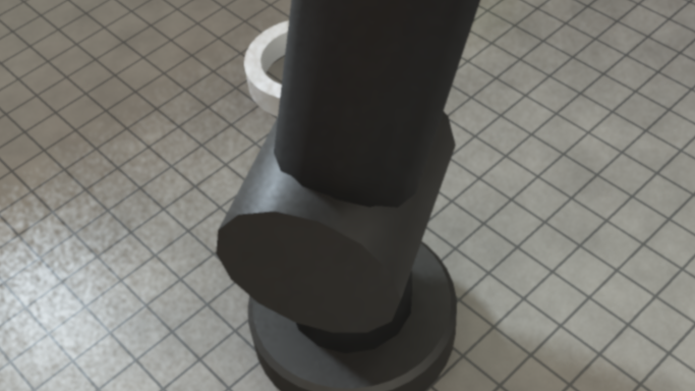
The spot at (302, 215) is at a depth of 46.3 centimetres.
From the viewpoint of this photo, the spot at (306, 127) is 44.2 centimetres away.
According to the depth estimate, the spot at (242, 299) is 66.5 centimetres from the camera.
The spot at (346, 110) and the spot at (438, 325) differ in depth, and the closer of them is the spot at (346, 110).
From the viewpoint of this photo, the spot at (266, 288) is 52.7 centimetres away.
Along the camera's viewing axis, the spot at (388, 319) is 50.9 centimetres out.
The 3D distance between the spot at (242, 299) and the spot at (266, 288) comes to 14.3 centimetres.
